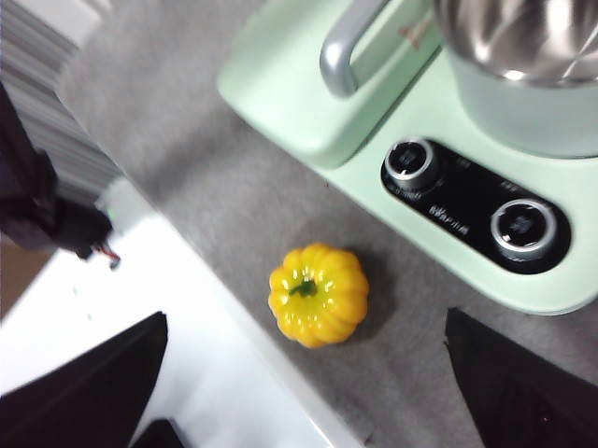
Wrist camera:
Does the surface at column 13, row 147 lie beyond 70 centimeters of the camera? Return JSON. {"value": false}
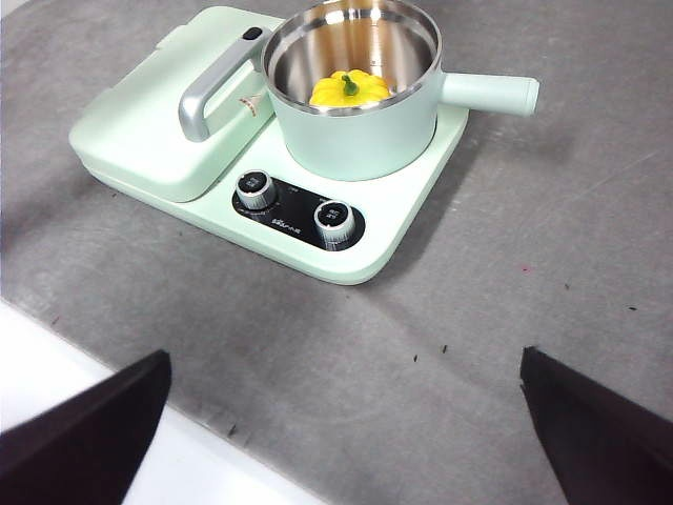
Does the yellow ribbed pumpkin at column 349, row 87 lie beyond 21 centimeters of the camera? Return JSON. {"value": true}
